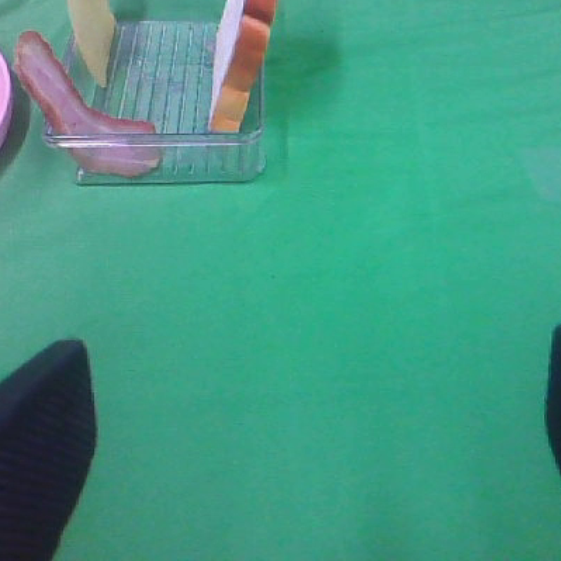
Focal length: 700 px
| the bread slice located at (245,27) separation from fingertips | 329 mm. |
